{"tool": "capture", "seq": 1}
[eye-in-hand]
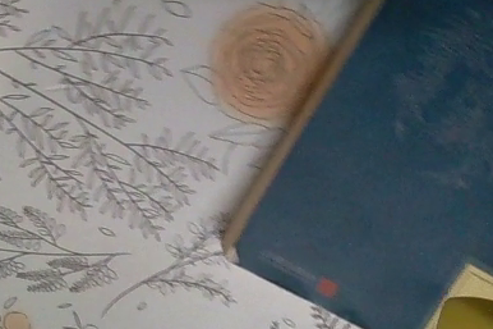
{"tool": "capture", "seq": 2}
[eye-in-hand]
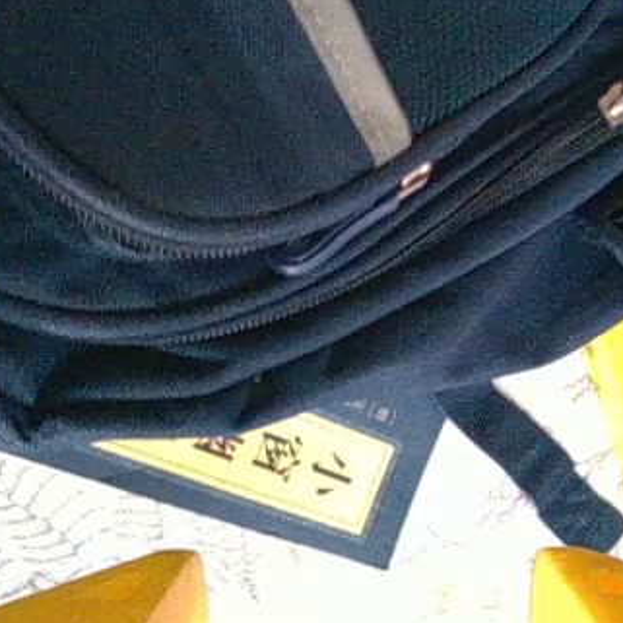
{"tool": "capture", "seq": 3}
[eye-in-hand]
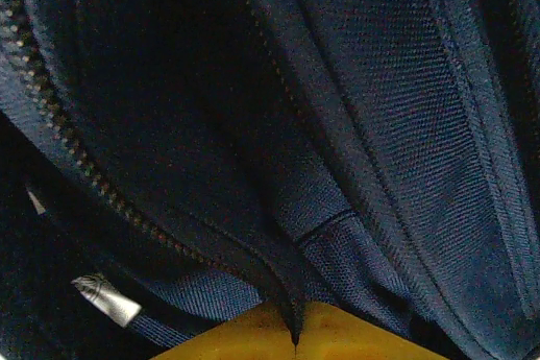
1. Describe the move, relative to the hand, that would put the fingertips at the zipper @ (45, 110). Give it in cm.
left: 3.6 cm, up: 5.5 cm, back: 1.4 cm
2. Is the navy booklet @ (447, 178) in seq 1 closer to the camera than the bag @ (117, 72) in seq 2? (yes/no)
no
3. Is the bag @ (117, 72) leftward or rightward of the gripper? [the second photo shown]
left
